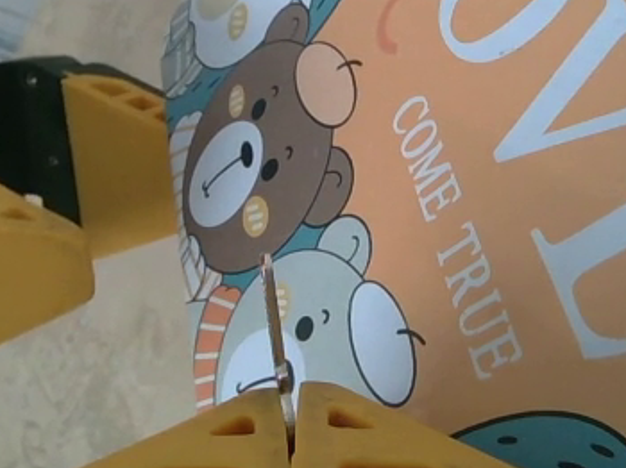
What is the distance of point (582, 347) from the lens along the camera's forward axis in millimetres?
84

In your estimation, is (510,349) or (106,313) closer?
(510,349)

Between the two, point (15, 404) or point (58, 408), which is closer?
point (58, 408)

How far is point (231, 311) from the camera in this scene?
5.42 inches

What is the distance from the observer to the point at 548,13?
0.310ft

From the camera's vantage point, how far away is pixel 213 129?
157 millimetres

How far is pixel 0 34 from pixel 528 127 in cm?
66.5

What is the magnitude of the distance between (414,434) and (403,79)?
0.190ft

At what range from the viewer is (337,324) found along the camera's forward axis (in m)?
0.115

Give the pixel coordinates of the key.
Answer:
(272,317)

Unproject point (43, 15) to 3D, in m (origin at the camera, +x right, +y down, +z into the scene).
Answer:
(-0.221, -0.180, 0.557)

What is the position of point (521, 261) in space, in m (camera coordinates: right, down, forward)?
(0.027, 0.003, 0.092)

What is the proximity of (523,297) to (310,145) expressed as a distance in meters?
0.053

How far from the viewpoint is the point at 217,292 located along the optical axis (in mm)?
143

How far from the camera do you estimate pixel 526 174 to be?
0.093 metres

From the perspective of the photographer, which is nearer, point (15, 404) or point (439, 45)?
point (439, 45)

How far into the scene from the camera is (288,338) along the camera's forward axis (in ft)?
0.405
